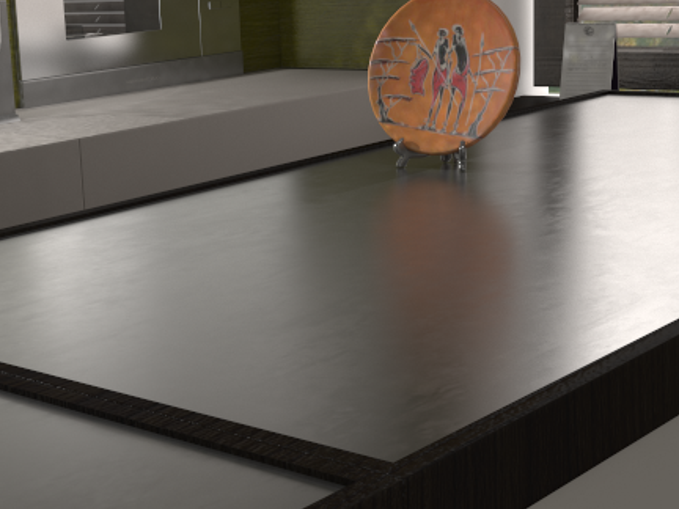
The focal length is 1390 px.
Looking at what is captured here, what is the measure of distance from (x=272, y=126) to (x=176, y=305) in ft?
5.51

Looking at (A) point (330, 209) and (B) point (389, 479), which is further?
(A) point (330, 209)

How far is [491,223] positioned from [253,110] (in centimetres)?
141

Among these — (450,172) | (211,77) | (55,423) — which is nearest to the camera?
(55,423)

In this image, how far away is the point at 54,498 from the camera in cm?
65

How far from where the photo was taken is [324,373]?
84 centimetres

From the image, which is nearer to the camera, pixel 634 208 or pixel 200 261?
pixel 200 261

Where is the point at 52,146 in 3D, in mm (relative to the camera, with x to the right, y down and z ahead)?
(-463, -175, 2225)

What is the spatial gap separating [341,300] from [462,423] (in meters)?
0.27

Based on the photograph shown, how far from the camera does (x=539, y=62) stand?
3130 mm

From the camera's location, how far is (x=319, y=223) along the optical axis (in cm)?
128

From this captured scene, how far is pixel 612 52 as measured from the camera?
9.41 feet

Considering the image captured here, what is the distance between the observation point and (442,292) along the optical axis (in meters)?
1.02

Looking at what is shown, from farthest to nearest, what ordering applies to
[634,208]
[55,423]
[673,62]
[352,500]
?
[673,62]
[634,208]
[55,423]
[352,500]

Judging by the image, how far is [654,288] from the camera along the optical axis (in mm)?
1014

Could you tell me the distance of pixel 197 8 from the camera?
3.10 metres

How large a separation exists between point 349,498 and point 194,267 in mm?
508

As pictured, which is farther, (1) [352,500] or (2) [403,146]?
(2) [403,146]

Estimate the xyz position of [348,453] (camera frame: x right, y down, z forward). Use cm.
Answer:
(0, 10, 70)

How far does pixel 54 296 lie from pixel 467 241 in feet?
1.16

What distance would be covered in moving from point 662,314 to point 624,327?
0.13 ft

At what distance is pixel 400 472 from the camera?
669 millimetres

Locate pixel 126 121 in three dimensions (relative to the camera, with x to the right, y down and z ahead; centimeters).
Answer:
(-38, -24, 246)
